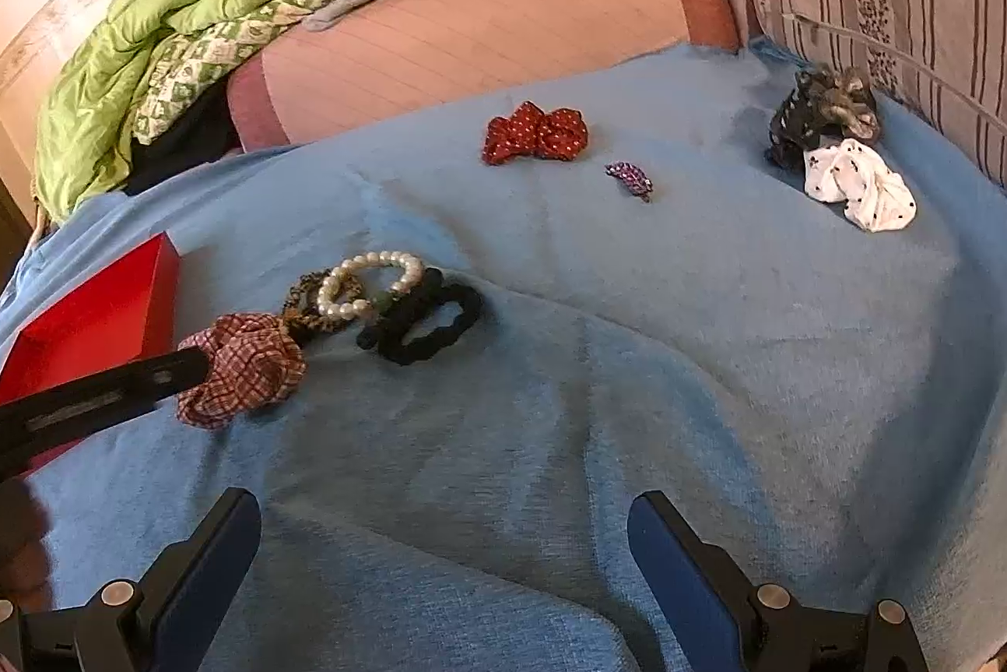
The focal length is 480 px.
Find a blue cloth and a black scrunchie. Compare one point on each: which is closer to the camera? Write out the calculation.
Blue cloth: at (445, 635), depth ≈ 14.2 cm
Black scrunchie: at (384, 336), depth ≈ 25.2 cm
Depths: 14.2 < 25.2
Closer: blue cloth
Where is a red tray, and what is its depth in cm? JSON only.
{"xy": [117, 318], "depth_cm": 39.7}
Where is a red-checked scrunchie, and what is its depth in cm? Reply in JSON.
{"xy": [255, 360], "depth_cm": 22.7}
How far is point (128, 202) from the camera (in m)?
0.59
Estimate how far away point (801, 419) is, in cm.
15.2
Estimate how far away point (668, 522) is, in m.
0.09
